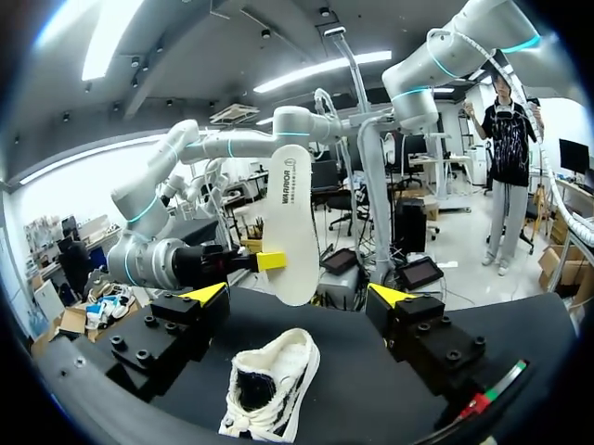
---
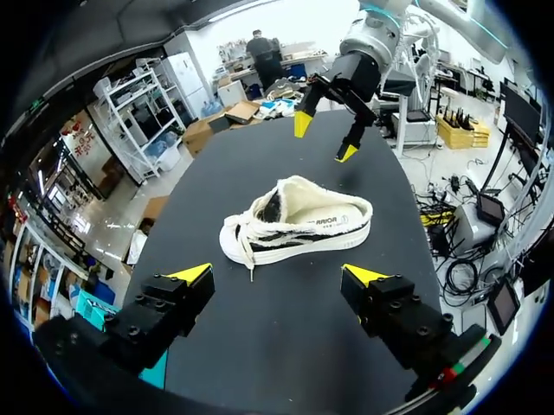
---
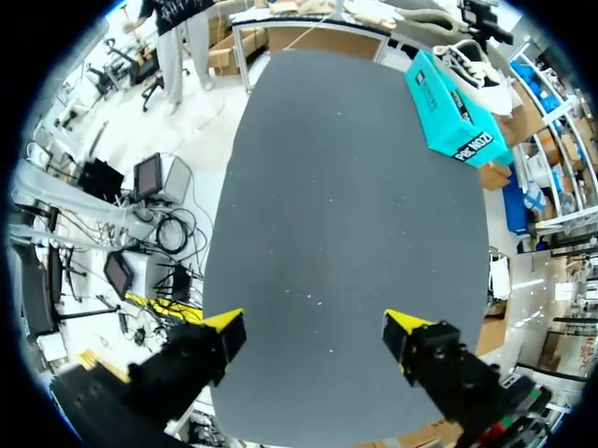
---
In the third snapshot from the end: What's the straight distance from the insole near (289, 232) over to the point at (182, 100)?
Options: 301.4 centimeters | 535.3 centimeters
535.3 centimeters
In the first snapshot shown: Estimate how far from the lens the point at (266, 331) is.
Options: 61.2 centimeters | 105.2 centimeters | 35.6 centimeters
35.6 centimeters
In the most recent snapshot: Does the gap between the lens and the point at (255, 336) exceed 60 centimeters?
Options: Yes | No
No
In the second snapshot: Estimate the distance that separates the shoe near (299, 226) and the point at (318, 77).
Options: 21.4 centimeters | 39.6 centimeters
21.4 centimeters
